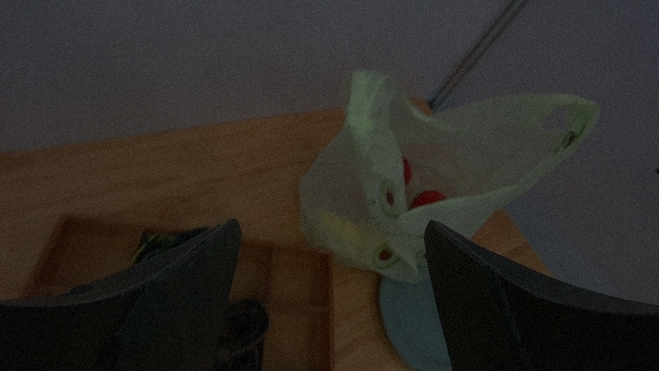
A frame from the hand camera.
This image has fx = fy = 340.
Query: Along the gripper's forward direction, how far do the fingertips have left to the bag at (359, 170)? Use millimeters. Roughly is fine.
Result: approximately 153 mm
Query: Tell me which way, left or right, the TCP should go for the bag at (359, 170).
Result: right
